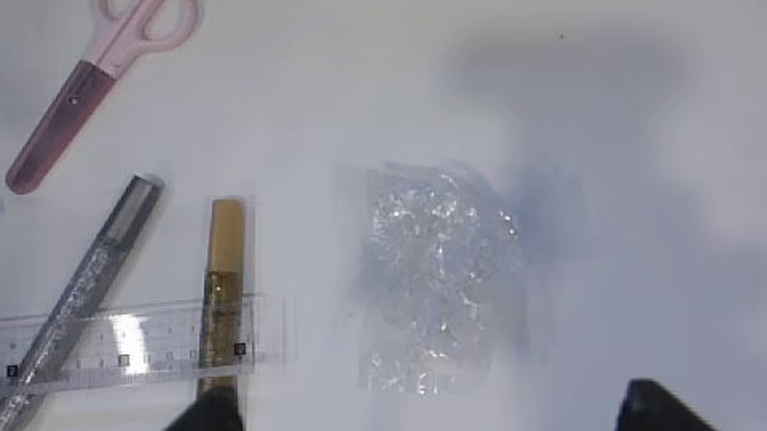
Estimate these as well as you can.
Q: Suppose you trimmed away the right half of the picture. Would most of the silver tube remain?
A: yes
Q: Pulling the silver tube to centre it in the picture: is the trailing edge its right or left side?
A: left
